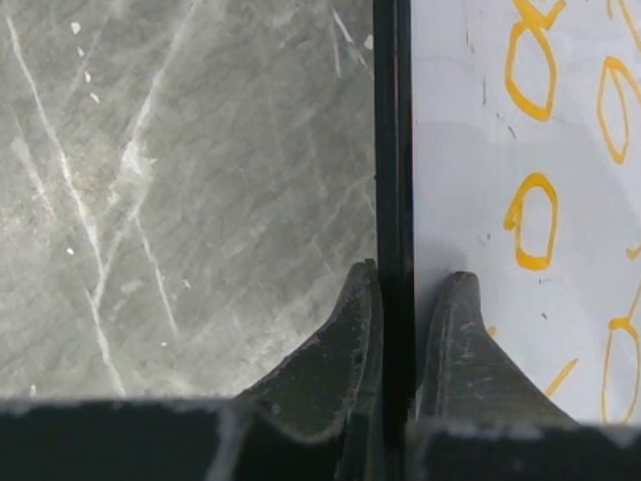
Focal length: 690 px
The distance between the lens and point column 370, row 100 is 13.0 inches.
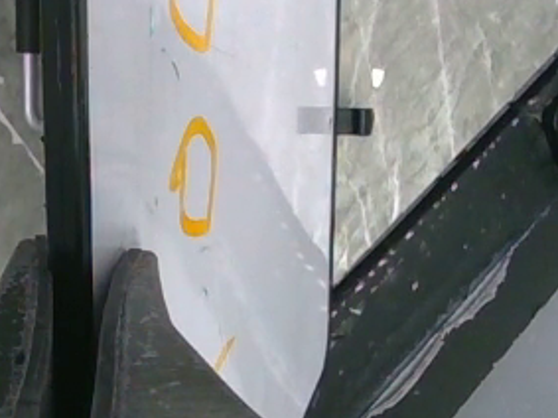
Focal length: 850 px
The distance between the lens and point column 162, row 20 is 6.2 inches.
